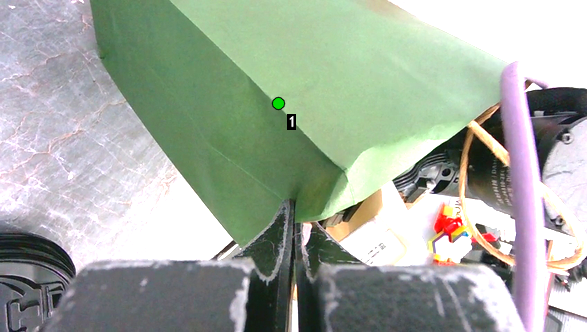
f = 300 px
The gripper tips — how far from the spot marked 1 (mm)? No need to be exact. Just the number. 51
